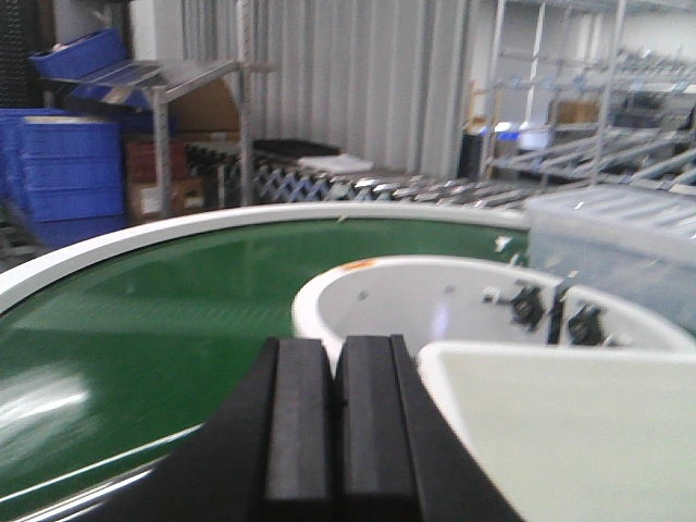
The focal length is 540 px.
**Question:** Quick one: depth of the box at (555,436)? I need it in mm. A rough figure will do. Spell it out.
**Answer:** Four hundred seven millimetres.

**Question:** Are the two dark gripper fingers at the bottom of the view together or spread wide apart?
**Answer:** Close together

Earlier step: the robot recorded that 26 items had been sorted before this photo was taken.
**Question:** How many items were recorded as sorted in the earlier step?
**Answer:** The earlier step recorded 26 sorted items.

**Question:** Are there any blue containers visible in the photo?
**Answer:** Yes, there are blue containers on the left side of the background.

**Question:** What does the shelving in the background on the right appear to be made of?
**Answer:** The shelving appears to be made of metal.

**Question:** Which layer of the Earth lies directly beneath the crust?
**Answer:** The mantle

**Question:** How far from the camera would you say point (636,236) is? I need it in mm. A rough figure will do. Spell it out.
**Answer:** One thousand ten millimetres.

